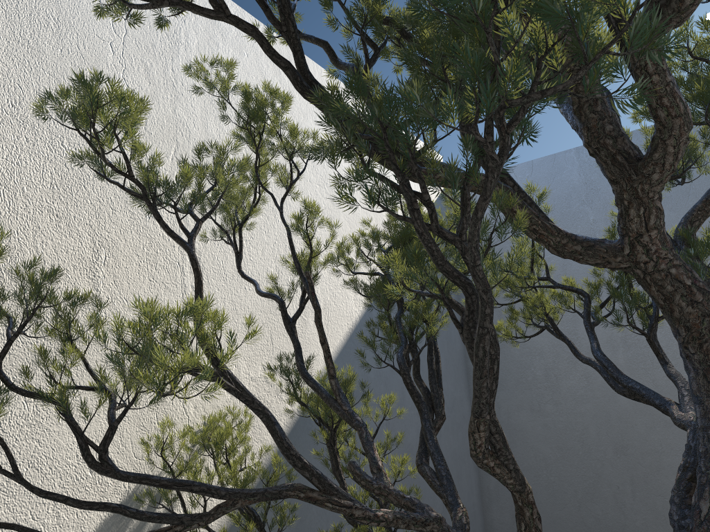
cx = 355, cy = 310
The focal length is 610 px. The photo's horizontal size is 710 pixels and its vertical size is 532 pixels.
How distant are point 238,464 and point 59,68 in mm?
1469

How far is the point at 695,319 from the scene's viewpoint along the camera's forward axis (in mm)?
1333

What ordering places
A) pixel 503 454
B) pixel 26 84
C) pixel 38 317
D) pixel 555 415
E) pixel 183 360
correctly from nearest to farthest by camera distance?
pixel 183 360 < pixel 503 454 < pixel 38 317 < pixel 26 84 < pixel 555 415

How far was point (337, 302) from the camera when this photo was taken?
3.29 meters

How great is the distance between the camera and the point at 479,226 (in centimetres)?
96

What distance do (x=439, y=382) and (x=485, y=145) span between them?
50.6 inches

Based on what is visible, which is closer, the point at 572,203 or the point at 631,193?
the point at 631,193

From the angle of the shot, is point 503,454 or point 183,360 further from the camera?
point 503,454

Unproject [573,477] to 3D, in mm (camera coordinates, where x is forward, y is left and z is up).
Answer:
(4162, -1484, -1135)

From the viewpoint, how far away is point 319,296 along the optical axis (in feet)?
10.3

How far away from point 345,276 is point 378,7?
201 centimetres

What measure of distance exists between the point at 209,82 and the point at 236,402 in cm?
124

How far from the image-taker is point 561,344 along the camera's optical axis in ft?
14.1

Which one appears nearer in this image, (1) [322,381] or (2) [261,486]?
(1) [322,381]

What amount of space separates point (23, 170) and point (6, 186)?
87 mm

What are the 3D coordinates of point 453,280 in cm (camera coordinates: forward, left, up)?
(114, -18, 6)

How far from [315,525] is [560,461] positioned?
2.12m

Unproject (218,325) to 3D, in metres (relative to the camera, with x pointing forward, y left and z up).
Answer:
(1.32, 0.29, -0.03)

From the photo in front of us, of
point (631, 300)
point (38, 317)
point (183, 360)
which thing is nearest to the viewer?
point (183, 360)

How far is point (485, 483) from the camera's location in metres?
4.49

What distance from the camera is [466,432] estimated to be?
175 inches

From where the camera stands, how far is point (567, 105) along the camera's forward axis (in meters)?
1.46

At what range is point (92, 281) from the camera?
204 centimetres
